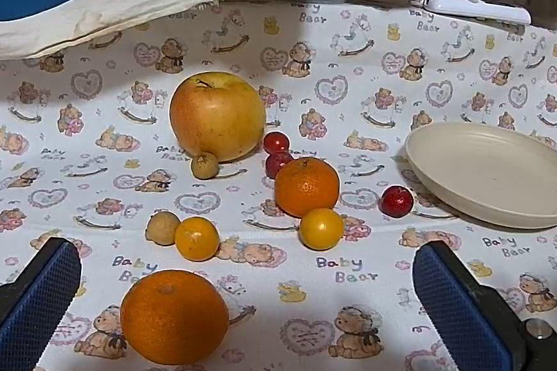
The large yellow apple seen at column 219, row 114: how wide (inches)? 3.4 in.
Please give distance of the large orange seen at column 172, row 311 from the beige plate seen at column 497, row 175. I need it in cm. 33.2 cm.
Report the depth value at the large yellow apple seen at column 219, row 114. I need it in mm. 336 mm.
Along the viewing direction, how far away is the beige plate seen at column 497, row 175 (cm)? 33.0 cm.
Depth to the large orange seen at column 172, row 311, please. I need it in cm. 15.8 cm.
